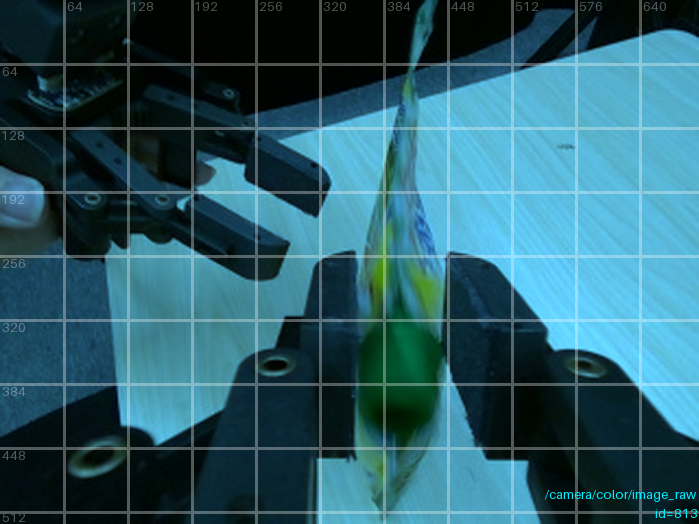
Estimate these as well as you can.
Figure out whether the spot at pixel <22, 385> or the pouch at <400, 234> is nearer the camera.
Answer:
pouch at <400, 234>
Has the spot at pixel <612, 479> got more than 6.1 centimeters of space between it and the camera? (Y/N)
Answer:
N
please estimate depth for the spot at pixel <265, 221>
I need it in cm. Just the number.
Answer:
36.9
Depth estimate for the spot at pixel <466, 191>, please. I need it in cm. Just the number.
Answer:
37.4
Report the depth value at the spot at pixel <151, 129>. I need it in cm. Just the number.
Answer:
21.3
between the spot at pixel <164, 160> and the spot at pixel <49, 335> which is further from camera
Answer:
spot at pixel <49, 335>
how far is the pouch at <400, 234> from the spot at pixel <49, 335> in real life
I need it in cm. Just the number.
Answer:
113.7
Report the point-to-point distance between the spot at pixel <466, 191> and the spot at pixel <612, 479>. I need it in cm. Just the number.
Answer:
34.1
